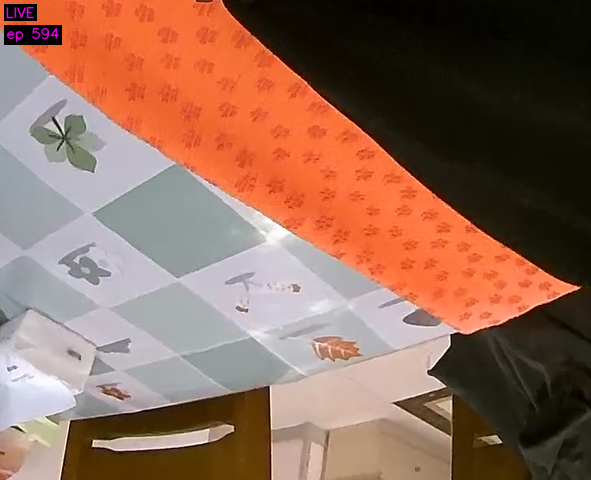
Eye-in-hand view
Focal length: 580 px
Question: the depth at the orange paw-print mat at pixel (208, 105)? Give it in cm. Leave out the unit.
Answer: 33.0

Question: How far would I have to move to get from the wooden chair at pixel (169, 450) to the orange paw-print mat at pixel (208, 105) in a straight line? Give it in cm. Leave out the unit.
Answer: 60.4

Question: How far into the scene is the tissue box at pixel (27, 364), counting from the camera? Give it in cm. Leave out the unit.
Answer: 54.4

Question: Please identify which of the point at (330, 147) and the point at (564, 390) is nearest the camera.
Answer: point at (330, 147)

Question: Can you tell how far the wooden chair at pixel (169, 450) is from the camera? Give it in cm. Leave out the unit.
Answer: 78.2

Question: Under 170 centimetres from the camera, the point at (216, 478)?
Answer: yes

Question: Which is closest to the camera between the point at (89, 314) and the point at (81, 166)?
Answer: point at (81, 166)

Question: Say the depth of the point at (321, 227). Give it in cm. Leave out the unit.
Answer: 39.6

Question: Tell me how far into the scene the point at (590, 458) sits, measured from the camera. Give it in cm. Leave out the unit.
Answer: 55.8

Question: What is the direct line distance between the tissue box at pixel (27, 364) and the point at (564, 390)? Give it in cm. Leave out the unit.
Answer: 56.9

